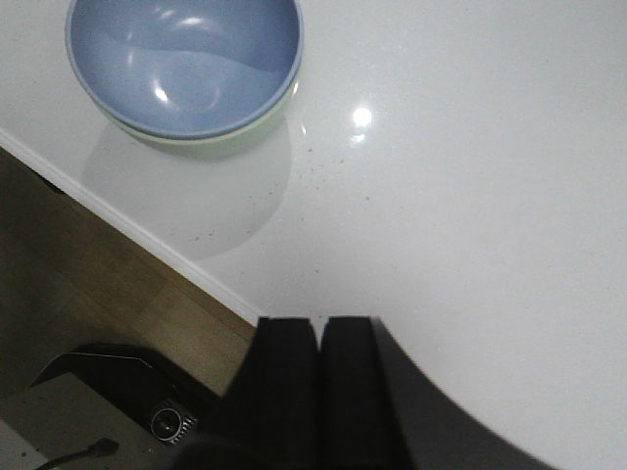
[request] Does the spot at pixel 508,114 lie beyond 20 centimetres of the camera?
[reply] yes
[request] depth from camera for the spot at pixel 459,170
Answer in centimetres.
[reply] 33
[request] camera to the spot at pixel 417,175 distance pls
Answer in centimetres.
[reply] 33
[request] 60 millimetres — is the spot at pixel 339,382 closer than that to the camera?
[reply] no
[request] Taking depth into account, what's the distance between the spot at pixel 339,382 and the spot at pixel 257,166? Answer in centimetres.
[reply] 26
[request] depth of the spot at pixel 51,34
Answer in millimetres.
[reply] 367
